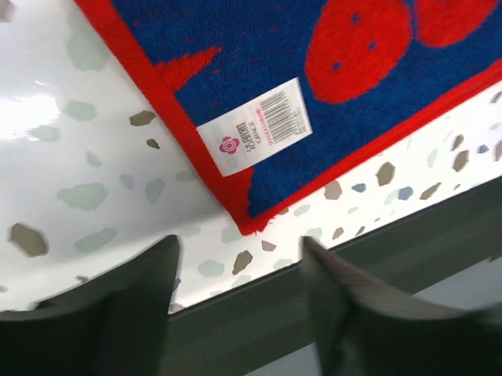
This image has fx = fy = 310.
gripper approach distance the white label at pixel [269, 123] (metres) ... 0.041
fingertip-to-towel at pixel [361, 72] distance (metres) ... 0.101
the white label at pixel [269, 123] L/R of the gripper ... right
